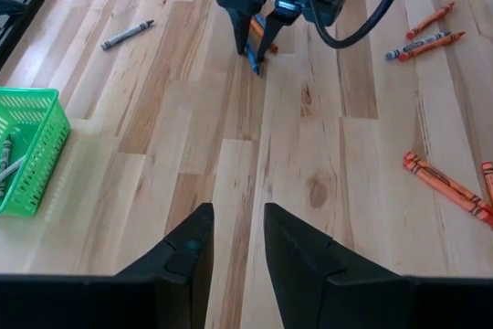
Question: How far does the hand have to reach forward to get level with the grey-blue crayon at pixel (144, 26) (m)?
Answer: 0.41 m along the approach axis.

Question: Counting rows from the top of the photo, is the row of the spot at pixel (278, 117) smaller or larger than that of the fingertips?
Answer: The row number is smaller for the spot at pixel (278, 117).

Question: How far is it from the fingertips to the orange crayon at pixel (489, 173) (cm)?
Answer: About 32 cm straight-line.

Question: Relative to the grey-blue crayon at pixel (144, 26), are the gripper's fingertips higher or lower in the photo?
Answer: In the photo, the gripper's fingertips appear lower than the grey-blue crayon at pixel (144, 26).

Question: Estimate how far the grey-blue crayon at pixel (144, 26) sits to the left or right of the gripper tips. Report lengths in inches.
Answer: Close to 5 in to the left.

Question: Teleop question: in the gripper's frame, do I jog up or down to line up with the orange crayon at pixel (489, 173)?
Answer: Shift down.

